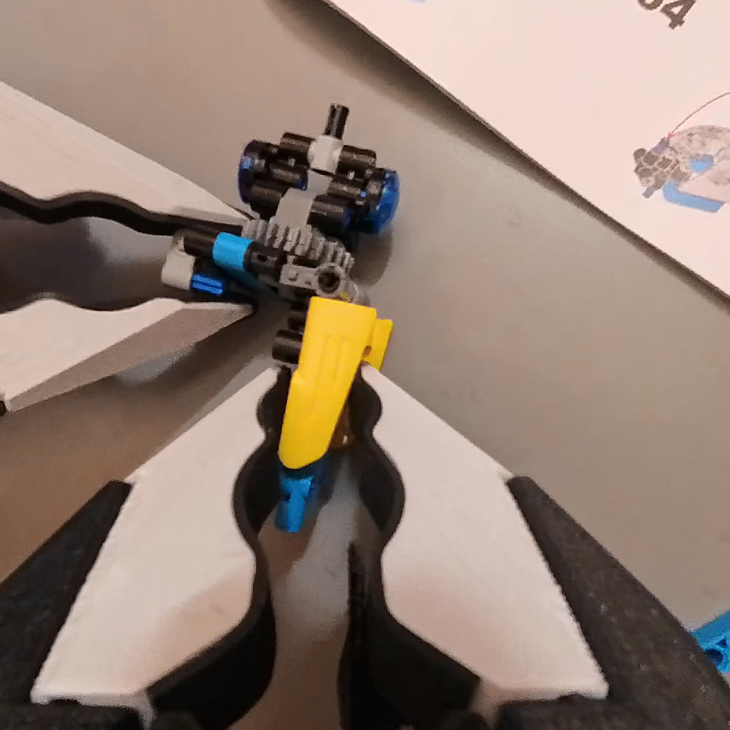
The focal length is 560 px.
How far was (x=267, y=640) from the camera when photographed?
0.072 metres

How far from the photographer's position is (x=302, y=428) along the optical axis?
0.126 meters

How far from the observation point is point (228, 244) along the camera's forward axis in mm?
131

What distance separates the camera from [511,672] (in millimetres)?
63

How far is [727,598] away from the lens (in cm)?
14.2

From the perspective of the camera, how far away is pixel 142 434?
0.173 meters

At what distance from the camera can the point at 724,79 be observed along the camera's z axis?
5.77 inches

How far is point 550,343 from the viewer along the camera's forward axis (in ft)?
0.502
